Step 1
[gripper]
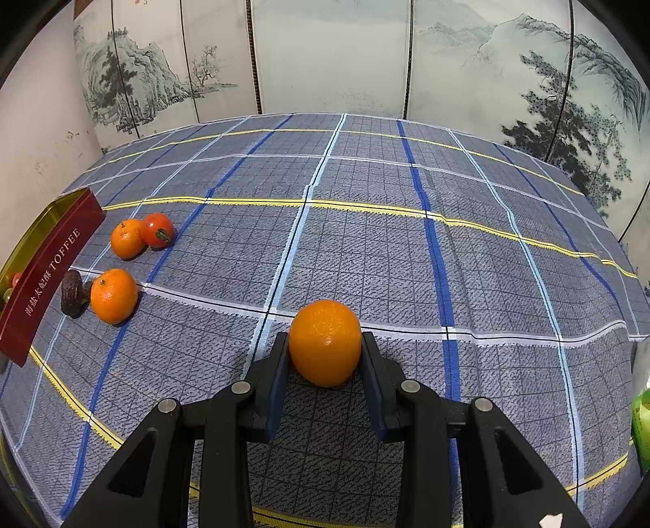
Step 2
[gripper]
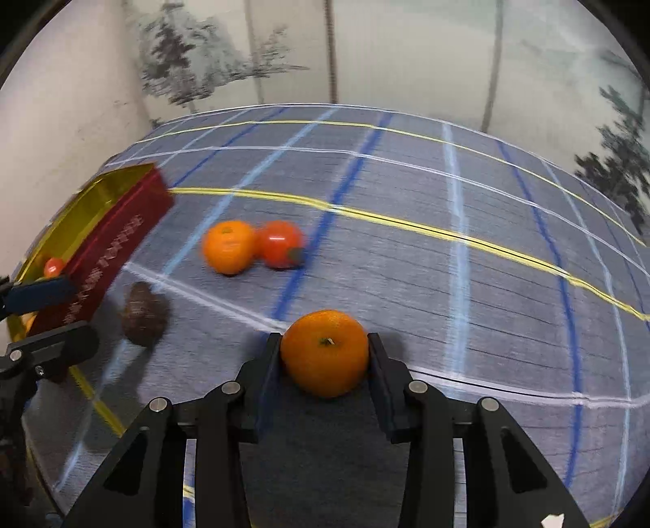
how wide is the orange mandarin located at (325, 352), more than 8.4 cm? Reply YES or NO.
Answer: NO
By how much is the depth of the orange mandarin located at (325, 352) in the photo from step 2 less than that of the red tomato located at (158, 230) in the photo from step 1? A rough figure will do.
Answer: 7 cm
